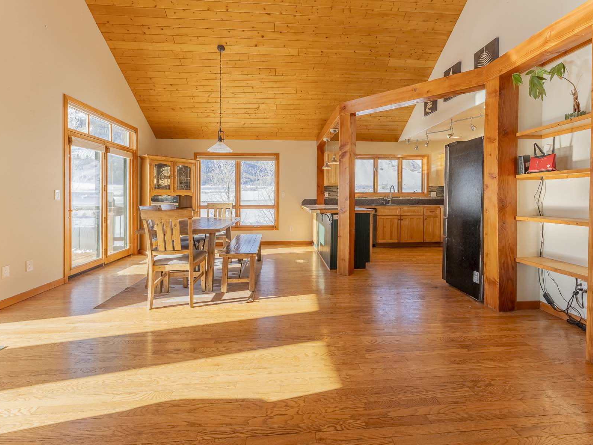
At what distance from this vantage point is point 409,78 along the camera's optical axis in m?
6.16

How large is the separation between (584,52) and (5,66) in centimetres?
530

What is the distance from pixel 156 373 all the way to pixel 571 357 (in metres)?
2.73

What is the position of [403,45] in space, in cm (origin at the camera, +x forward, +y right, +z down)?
(557, 174, -288)

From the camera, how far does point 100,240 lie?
558 centimetres

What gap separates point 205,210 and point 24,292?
4.47 metres

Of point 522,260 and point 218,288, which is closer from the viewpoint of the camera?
point 522,260

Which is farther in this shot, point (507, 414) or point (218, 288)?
point (218, 288)

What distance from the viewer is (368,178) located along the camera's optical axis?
320 inches

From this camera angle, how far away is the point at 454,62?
531cm

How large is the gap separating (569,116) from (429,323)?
2021 millimetres

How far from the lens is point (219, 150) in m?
4.86

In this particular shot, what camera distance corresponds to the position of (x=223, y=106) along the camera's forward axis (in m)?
6.89

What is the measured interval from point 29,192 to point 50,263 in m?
0.91

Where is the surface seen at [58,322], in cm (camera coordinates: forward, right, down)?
(310, -206, 87)

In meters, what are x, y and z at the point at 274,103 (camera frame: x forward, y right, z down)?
(6.79, -0.42, -2.32)

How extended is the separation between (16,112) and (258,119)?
169 inches

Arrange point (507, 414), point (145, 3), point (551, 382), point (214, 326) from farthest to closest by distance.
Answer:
point (145, 3) → point (214, 326) → point (551, 382) → point (507, 414)

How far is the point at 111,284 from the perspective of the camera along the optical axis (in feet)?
14.6

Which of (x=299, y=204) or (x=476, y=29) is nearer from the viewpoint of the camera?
(x=476, y=29)

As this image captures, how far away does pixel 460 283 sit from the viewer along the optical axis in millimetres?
3919

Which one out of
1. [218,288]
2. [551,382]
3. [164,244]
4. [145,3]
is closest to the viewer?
[551,382]

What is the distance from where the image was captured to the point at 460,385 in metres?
1.96
